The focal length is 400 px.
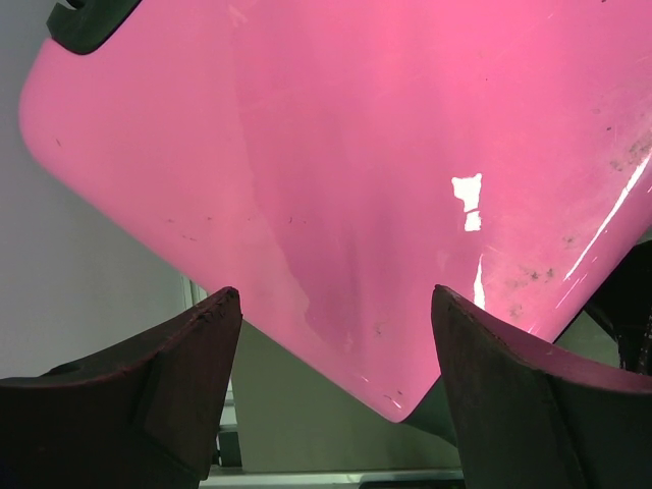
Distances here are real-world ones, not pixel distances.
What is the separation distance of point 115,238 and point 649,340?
43.7 cm

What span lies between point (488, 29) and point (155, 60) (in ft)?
0.594

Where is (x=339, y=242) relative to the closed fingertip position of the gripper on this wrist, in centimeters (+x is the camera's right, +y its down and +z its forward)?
(0.8, -1.9, 7.8)

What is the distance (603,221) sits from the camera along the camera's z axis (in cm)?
19.5

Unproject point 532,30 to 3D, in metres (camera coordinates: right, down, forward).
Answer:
(0.101, -0.103, 0.189)

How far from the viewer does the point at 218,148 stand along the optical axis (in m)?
0.229

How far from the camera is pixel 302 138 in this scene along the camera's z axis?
0.224 m

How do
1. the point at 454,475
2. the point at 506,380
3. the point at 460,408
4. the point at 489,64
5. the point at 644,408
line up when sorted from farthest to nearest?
the point at 454,475
the point at 489,64
the point at 460,408
the point at 506,380
the point at 644,408

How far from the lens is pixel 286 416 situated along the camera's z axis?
44.2cm

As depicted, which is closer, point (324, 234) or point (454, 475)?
point (324, 234)

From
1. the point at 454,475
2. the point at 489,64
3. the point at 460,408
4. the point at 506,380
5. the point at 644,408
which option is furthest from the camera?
the point at 454,475

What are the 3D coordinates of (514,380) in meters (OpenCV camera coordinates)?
(0.038, 0.027, 0.078)

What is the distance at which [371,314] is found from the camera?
0.740ft

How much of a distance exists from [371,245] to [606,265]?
12.2 cm

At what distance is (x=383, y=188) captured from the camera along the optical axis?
8.59 inches

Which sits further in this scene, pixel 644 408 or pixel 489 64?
pixel 489 64

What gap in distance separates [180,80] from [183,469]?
204 mm

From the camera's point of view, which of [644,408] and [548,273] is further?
[548,273]

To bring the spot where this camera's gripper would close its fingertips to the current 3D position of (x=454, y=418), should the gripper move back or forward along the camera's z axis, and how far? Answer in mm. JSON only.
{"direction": "back", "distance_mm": 31}

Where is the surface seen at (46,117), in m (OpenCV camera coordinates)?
(-0.169, -0.077, 0.244)

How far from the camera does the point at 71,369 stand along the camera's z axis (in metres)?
0.077

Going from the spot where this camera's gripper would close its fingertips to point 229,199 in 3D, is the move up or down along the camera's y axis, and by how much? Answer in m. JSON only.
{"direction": "up", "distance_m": 0.045}

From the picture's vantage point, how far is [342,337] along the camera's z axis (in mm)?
230

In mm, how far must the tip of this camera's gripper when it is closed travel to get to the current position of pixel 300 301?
88

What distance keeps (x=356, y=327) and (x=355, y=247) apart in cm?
4.6

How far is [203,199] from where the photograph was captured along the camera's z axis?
0.758 feet

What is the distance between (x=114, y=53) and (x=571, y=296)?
11.30 inches
